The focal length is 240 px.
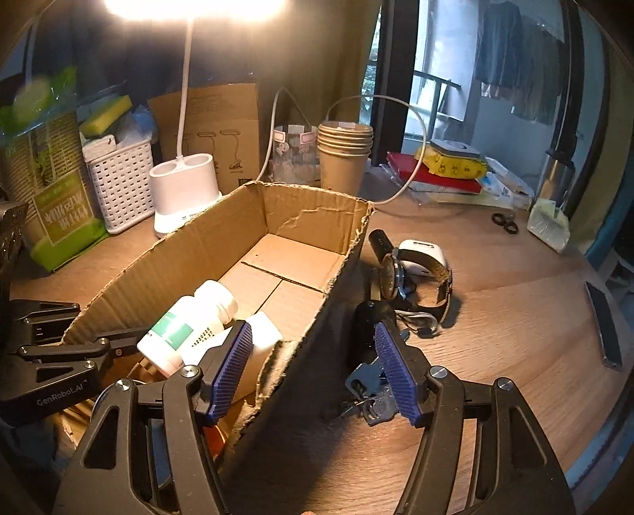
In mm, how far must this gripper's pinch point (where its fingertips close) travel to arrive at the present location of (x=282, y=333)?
65

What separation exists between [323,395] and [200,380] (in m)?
0.106

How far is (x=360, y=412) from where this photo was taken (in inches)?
5.53

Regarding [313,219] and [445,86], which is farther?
[445,86]

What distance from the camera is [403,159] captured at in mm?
424

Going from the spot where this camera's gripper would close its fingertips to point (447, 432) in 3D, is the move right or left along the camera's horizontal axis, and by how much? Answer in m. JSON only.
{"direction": "right", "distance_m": 0.035}

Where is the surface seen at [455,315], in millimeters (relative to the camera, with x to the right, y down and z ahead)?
(138, 54, 204)

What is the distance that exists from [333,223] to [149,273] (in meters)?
0.171

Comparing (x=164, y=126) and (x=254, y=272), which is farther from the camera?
(x=164, y=126)

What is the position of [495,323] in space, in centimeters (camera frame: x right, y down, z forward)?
(18.6, 6.5, 19.3)

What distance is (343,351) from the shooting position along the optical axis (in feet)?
0.585

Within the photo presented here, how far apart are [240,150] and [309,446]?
13.71 inches

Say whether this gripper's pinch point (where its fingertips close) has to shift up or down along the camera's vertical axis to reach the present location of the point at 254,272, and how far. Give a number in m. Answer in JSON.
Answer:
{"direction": "up", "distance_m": 0.024}

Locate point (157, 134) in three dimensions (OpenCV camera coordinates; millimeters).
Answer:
(-239, -191, 284)

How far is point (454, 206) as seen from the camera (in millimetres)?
370

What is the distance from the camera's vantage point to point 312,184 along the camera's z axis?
34.7 cm

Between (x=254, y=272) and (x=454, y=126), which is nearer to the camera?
(x=254, y=272)

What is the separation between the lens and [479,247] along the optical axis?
286 millimetres

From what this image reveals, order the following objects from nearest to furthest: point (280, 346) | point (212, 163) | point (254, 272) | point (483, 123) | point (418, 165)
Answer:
point (280, 346) → point (254, 272) → point (418, 165) → point (212, 163) → point (483, 123)

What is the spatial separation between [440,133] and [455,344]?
2.268 m

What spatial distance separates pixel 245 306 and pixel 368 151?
24.1 cm

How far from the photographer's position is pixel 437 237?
0.984 feet

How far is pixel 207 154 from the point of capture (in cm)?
31.0

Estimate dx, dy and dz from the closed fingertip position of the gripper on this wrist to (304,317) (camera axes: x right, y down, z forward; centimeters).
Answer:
(-0.8, 1.2, 7.0)

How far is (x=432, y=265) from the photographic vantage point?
0.712 ft

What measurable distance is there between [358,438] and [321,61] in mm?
507

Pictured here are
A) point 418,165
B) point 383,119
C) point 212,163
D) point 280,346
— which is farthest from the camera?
point 383,119
